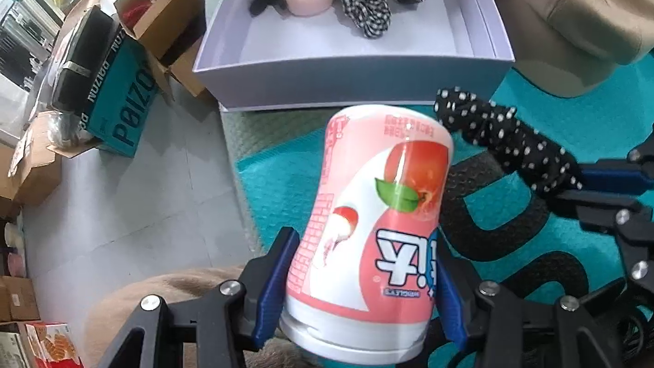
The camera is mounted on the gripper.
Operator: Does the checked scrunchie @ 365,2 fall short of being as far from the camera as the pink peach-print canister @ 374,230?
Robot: no
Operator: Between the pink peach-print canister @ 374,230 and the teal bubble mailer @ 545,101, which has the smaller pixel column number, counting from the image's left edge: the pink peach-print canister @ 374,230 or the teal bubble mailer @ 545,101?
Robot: the pink peach-print canister
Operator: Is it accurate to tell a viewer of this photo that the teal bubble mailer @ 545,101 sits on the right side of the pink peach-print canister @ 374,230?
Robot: yes
